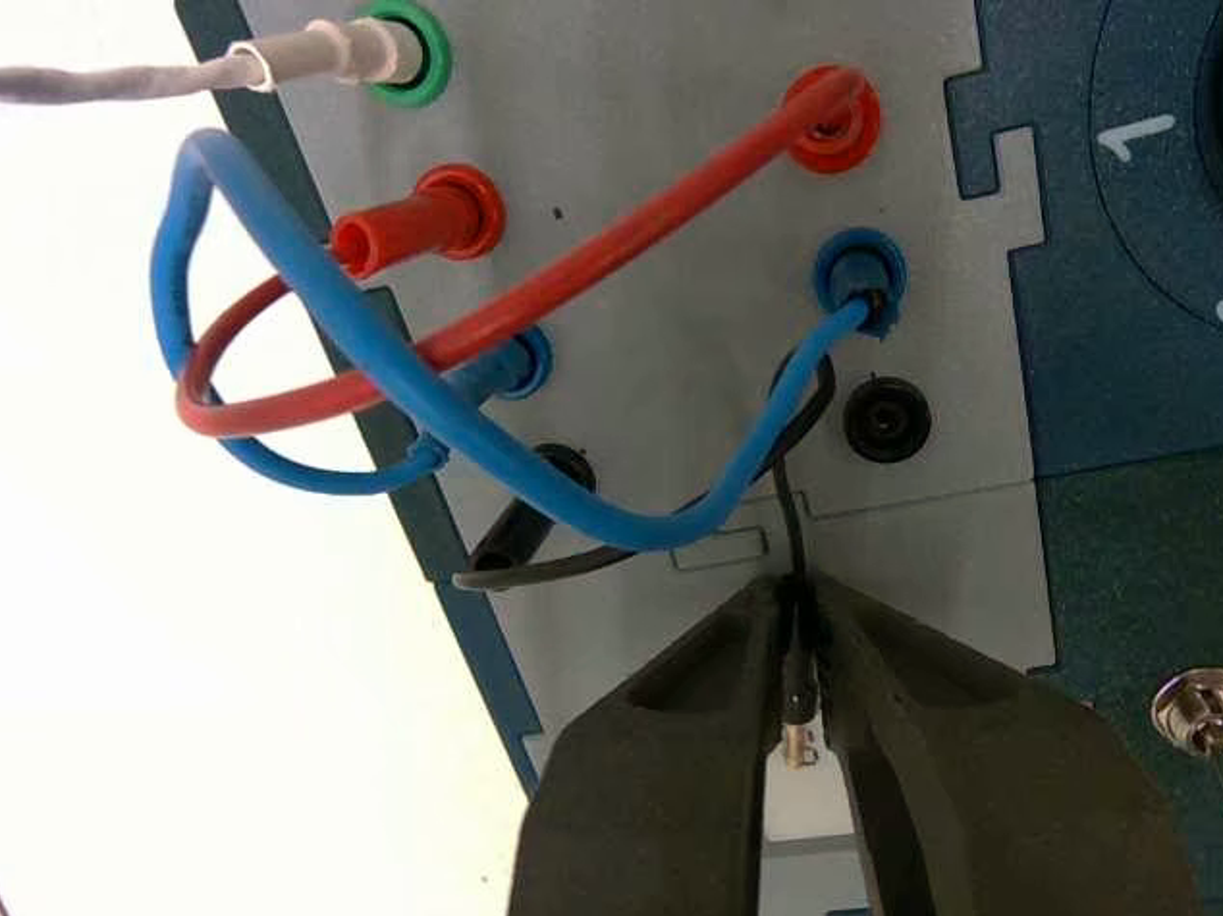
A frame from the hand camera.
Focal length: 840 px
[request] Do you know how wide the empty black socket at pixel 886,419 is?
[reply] 13 millimetres
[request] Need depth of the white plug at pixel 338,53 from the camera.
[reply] 98 millimetres
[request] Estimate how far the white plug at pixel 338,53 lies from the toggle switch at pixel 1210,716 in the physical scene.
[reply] 163 millimetres
